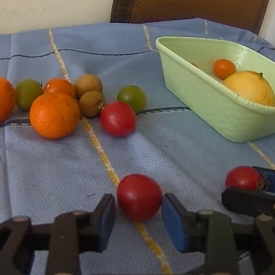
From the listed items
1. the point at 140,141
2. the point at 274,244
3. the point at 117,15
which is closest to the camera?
the point at 274,244

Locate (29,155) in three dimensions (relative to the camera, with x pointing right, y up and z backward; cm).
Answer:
(-8.1, -1.3, -19.1)

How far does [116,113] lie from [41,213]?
9.9cm

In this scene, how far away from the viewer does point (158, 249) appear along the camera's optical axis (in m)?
0.150

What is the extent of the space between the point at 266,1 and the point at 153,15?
310mm

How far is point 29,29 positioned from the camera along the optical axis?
0.411 m

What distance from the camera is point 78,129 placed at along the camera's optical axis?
226 millimetres

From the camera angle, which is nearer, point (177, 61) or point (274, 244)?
point (274, 244)

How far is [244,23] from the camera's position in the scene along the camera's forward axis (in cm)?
56.1

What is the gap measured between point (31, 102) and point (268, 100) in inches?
8.74

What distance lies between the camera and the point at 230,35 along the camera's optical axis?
1.775ft

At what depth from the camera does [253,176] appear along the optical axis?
0.595 feet

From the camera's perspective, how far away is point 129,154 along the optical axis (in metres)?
0.212

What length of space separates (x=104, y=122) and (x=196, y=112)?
0.110 m

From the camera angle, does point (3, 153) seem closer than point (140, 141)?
Yes

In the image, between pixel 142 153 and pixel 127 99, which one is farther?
pixel 127 99

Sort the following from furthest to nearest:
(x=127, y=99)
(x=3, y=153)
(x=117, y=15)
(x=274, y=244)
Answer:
(x=117, y=15) → (x=127, y=99) → (x=3, y=153) → (x=274, y=244)

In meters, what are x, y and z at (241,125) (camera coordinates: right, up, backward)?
(0.095, 0.010, -0.234)

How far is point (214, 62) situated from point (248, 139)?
0.538ft

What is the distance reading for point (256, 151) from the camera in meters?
0.250

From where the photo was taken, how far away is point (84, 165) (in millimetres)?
194

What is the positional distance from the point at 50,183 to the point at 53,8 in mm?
350

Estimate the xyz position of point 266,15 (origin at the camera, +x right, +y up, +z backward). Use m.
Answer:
(0.330, 0.311, -0.580)
